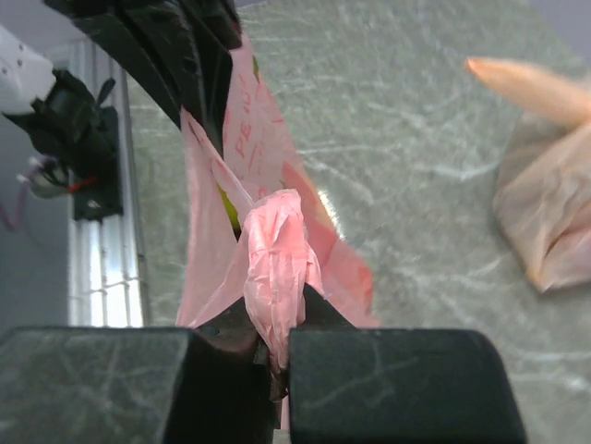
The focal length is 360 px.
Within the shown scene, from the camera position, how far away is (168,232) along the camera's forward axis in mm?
489

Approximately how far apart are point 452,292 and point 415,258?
5.8 cm

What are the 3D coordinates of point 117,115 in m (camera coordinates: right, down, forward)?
(-0.298, -0.169, 0.580)

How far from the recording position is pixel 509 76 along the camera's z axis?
1.099 ft

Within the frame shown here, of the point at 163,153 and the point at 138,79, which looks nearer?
the point at 138,79

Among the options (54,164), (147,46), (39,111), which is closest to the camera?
(147,46)

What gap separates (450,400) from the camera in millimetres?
30

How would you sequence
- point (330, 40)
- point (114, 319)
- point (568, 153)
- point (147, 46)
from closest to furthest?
1. point (147, 46)
2. point (568, 153)
3. point (114, 319)
4. point (330, 40)

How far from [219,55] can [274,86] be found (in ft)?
1.233

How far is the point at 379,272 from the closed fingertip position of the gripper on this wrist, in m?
0.312

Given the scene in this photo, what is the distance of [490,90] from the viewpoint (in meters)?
0.545

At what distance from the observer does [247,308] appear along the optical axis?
0.090 meters

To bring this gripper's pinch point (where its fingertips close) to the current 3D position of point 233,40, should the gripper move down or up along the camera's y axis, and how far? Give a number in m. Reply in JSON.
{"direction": "up", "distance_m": 0.133}

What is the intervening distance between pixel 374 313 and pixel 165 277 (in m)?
0.263

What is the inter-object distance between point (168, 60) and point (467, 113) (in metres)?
0.467

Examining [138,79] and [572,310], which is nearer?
[138,79]

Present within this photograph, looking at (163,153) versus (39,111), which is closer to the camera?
(39,111)

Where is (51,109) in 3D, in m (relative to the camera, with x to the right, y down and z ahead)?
(-0.288, -0.126, 0.411)

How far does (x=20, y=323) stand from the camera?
1.478ft

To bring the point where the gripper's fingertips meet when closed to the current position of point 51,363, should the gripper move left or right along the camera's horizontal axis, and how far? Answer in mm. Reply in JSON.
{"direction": "left", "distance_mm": 17}

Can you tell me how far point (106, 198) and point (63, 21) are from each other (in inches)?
15.02

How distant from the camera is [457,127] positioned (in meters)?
0.522

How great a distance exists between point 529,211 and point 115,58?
0.399m

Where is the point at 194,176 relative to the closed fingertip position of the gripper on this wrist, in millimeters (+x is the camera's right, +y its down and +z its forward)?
(-59, -45, 67)

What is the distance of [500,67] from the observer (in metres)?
0.337

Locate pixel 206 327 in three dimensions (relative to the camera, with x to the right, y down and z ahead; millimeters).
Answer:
(-21, 23, 78)

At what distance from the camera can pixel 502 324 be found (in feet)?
1.325
